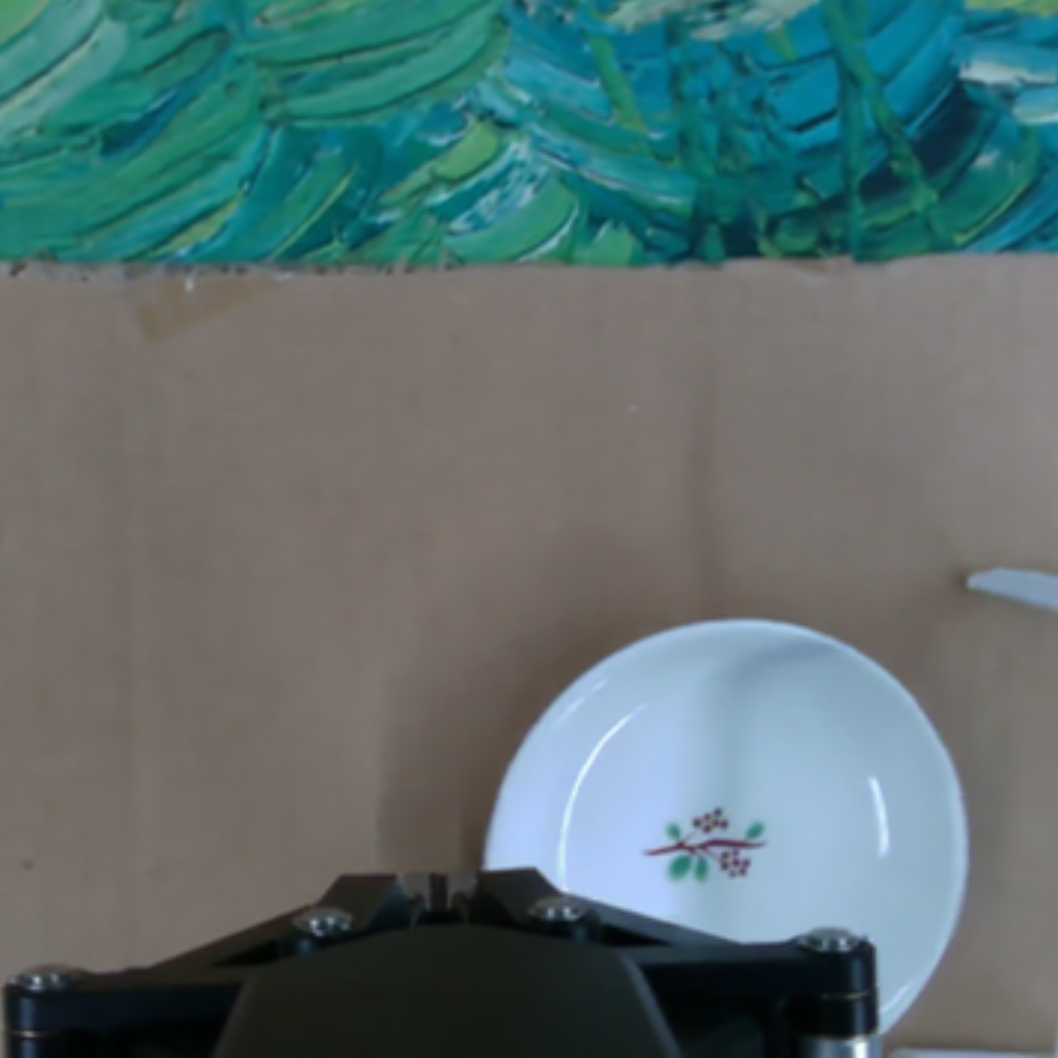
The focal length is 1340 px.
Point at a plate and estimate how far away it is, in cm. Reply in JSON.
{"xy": [728, 791], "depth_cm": 29.3}
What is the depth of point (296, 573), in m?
0.29
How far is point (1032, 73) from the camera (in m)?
0.30
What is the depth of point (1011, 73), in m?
0.30
